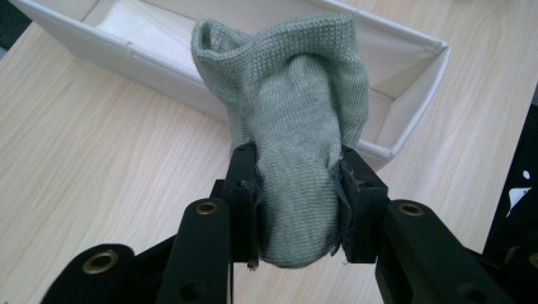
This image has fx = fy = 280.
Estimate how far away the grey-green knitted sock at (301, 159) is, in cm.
9.1
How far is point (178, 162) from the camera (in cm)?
30.1
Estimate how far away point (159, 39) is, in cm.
33.3
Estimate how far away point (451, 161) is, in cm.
27.5
